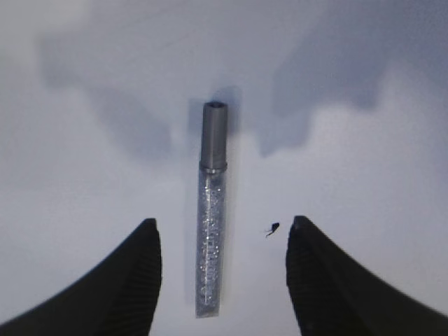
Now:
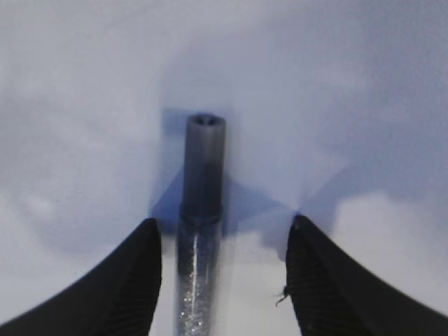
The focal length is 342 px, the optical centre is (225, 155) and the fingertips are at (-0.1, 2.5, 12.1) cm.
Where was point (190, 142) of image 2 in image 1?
[205, 119]
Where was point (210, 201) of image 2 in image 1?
[218, 157]
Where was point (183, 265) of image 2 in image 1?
[201, 201]
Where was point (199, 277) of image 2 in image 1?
[211, 209]
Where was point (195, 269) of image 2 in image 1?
[209, 203]
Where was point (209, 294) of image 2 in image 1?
[219, 222]
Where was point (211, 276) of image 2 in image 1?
[220, 209]
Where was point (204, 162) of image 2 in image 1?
[214, 131]
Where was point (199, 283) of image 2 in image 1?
[212, 213]
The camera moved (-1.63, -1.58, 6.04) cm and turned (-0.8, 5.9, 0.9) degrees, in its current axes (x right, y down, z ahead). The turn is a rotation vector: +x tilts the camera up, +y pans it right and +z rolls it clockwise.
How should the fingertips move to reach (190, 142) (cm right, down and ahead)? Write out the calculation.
Same point in image 1: (205, 119)
Lens distortion: small
Corrected for the turn = (205, 119) rotated by (0.8, -5.9, -0.9) degrees = (169, 114)
Disparity in y = 114 - 142 = -28 px
Pixels from centre = 114 - 155 = -41 px
Depth = (focal length * move down - pixels from centre * move ahead) / disparity = (342 * (-1.58) - (-41) * 6.04) / (-28) = (-540.36 - (-247.64)) / (-28) = -292.72 / (-28) = 10.5 cm
Right of the camera = (x - centre x) * depth / focal length = (190 - 225) * 10.5 / 342 = -1.1 cm
Down from the camera = (y - centre y) * depth / focal length = (142 - 155) * 10.5 / 342 = -0.4 cm
Offset = (right, down, depth) - fingertips = (-1.1, -0.4, 10.5) - (-0.1, 2.5, 12.1) = (-1.0, -2.9, -1.6) cm
Between the fingers? no
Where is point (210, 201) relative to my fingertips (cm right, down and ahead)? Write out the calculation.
Same point in image 1: (218, 157)
Lens distortion: small
Corrected for the turn = (218, 157) rotated by (0.8, -5.9, -0.9) degrees = (183, 153)
Disparity in y = 153 - 201 = -48 px
Pixels from centre = 153 - 155 = -2 px
Depth = (focal length * move down - pixels from centre * move ahead) / disparity = (342 * (-1.58) - (-2) * 6.04) / (-48) = (-540.36 - (-12.08)) / (-48) = -528.28 / (-48) = 11.0 cm
Right of the camera = (x - centre x) * depth / focal length = (210 - 225) * 11.0 / 342 = -0.5 cm
Down from the camera = (y - centre y) * depth / focal length = (201 - 155) * 11.0 / 342 = 1.5 cm
Offset = (right, down, depth) - fingertips = (-0.5, 1.5, 11.0) - (-0.1, 2.5, 12.1) = (-0.4, -1.0, -1.1) cm
Between the fingers? maybe
